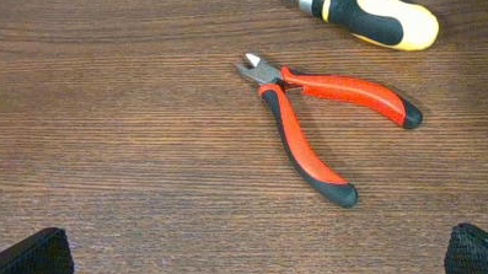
You point straight at the screwdriver at [385, 20] after moving 7.1 cm right and 1.7 cm up.
I need to move sideways to line up with the pliers at [357, 91], and the move is 5.3 cm right.
Looking through the camera, the screwdriver at [385, 20] is about 22.6 cm away.
The gripper's remaining advance to be level with the pliers at [357, 91] is 13.2 cm.
